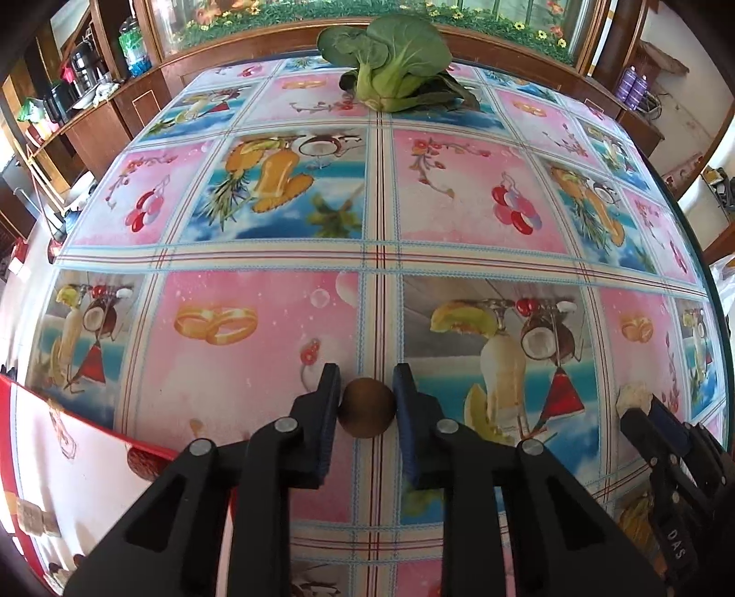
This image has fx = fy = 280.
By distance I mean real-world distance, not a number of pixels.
<question>Calculate the distance from point (286, 448) to point (527, 334). Roughly is fine.</question>
<answer>13 centimeters.</answer>
<question>Calculate the distance from point (192, 430) to point (391, 239). Roughly is fine.</question>
<answer>15 centimeters.</answer>
<question>Calculate the distance from point (131, 214) to point (549, 258). Roughly is fine.</question>
<answer>32 centimeters.</answer>
<question>Given 5.6 centimeters, is point (192, 430) nearer the camera than that? (Y/N)</question>
<answer>N.</answer>
<question>So how far away from us is point (391, 239) in this picture? Roughly is fine.</question>
<answer>16 centimeters.</answer>
